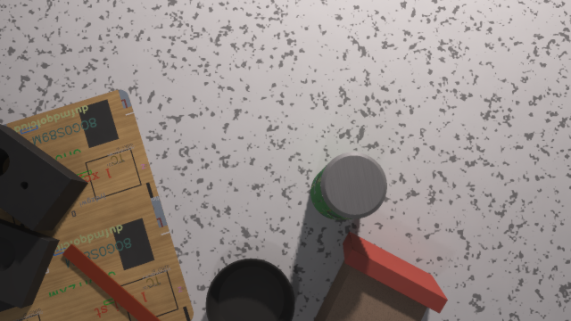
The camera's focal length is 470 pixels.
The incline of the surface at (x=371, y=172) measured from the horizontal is 0 deg.
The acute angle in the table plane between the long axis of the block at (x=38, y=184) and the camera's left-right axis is 35 deg.
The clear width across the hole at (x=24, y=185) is 9 mm.
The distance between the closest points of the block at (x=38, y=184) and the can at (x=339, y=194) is 270 mm.
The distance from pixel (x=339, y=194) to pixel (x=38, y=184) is 332 mm.
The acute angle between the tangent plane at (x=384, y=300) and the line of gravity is 90 deg.
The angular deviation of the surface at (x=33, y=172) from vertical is 90 deg.
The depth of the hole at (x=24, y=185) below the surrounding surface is 14 mm.
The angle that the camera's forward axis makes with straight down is 8 deg.
